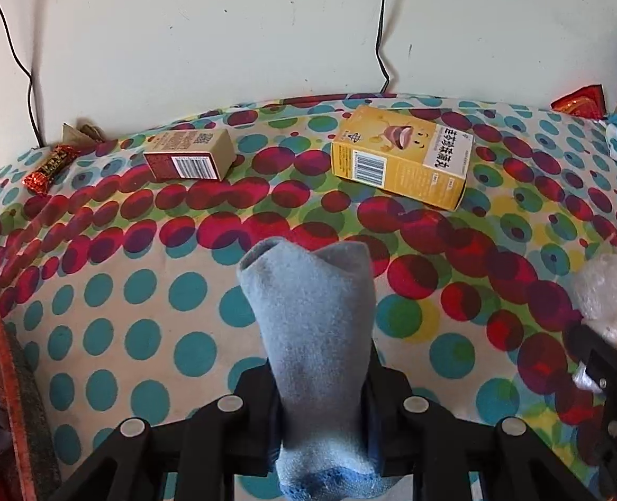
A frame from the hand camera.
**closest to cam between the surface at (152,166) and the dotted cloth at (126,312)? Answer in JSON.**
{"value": "dotted cloth at (126,312)"}

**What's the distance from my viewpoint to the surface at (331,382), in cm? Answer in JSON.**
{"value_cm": 8.5}

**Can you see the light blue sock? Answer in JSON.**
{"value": true}

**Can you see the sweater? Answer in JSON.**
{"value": false}

